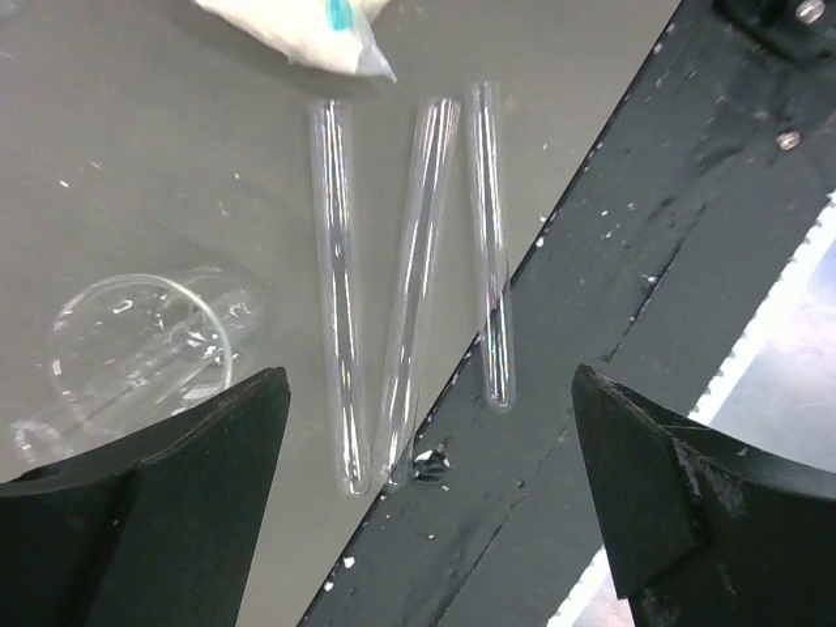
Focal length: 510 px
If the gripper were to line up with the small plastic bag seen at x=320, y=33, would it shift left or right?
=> left
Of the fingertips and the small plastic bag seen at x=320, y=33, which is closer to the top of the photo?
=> the small plastic bag seen at x=320, y=33
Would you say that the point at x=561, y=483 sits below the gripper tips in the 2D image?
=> yes
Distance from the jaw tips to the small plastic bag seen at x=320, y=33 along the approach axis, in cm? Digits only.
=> 11.9
